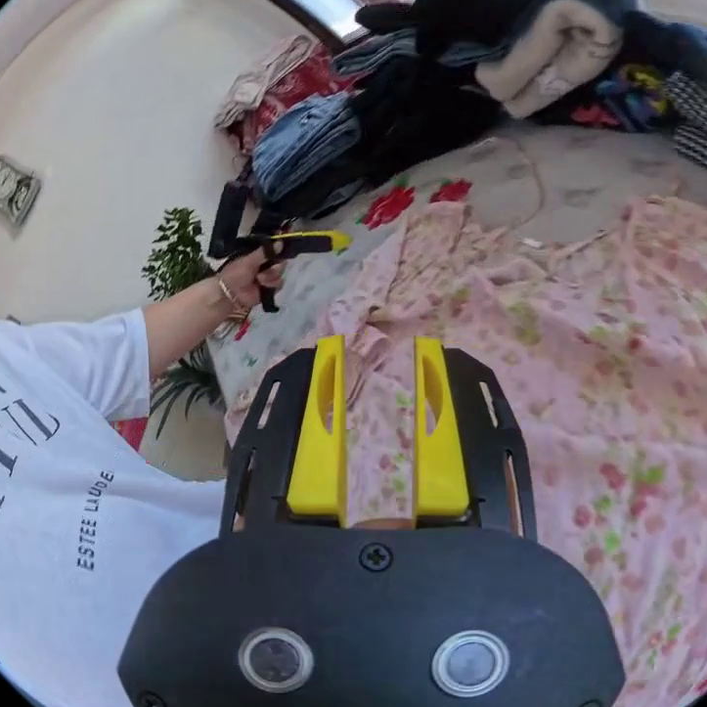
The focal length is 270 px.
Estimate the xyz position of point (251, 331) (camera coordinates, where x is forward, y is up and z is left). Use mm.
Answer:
(749, 63, 290)

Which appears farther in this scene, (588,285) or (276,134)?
(276,134)

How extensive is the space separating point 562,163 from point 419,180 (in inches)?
12.43

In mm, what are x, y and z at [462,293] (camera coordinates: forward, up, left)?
(291, 68, -123)

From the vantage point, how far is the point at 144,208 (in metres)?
1.16

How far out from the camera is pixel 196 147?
1.19 meters

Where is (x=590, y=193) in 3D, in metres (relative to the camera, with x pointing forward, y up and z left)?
(0.226, 0.200, -0.297)

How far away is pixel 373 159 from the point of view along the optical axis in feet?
1.97

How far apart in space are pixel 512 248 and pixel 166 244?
1.36 m

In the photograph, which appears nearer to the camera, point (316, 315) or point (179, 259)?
point (316, 315)

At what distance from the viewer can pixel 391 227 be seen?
1.650 ft

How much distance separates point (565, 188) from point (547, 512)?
15.05 inches

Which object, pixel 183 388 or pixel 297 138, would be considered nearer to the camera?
pixel 297 138

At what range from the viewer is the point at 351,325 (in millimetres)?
407

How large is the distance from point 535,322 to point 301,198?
0.73 meters

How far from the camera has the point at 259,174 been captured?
0.67 m

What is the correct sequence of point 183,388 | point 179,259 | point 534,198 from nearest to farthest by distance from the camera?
point 534,198, point 179,259, point 183,388

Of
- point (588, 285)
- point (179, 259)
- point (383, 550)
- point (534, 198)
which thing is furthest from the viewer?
point (179, 259)

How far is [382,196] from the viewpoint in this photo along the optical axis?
60.3cm

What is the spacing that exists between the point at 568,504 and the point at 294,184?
83.3 centimetres

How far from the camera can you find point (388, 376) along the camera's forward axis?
1.067 feet

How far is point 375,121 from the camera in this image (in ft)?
1.67

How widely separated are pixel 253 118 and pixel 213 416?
70.46 inches
